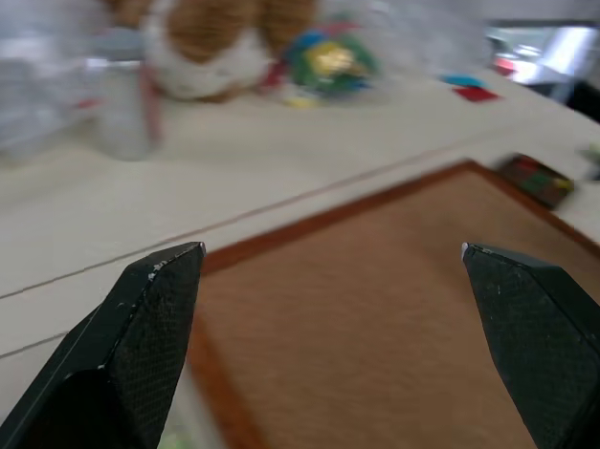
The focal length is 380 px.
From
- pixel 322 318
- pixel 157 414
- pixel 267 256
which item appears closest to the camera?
pixel 157 414

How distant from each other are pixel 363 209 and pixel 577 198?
29.2 cm

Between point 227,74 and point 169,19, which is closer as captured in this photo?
point 169,19

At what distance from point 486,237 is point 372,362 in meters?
0.189

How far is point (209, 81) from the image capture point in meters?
0.407

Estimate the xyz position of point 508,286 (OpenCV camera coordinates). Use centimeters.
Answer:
(4.6, 1.4, 8.2)

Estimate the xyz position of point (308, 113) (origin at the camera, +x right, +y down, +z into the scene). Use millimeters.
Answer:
(11, -147, 498)

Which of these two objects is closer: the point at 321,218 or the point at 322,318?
the point at 322,318

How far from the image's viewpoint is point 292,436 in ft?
0.693

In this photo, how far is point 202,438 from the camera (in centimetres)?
20.5

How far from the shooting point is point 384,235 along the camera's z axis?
337mm

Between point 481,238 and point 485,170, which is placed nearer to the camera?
point 481,238

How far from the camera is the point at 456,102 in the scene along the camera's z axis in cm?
61.0

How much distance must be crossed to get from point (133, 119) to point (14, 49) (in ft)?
0.475

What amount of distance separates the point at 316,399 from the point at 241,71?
1.114 ft

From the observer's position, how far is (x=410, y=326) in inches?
10.79

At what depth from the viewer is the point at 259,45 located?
1.336 feet

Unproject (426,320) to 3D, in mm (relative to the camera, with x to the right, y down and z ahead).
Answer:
(94, 72, 280)

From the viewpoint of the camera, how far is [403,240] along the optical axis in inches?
13.30

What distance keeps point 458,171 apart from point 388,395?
29.4 centimetres

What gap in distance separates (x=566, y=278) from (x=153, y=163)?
0.373 m

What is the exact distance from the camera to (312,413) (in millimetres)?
221

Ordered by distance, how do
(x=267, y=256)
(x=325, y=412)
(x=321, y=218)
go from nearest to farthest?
(x=325, y=412), (x=267, y=256), (x=321, y=218)
